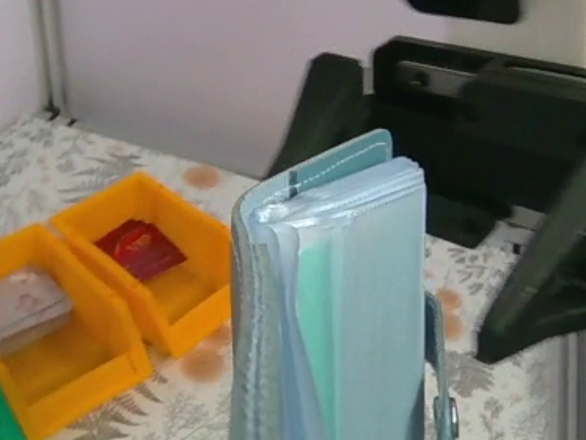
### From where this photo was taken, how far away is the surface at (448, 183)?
0.259 m.

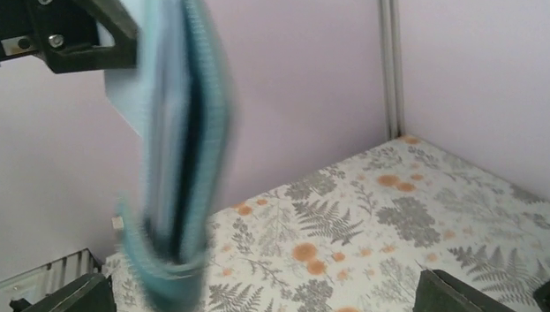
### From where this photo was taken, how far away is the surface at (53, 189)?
0.671 m.

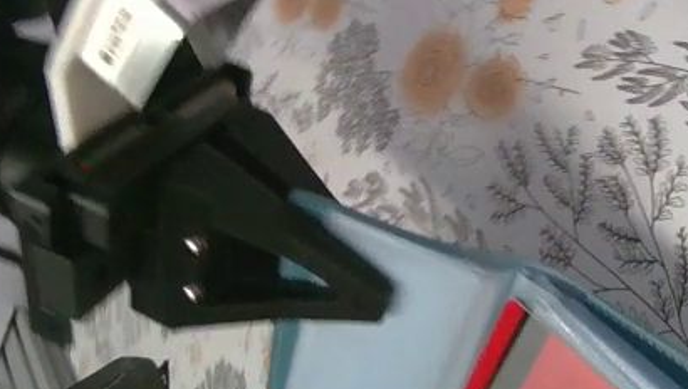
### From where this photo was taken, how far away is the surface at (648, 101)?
0.240 m.

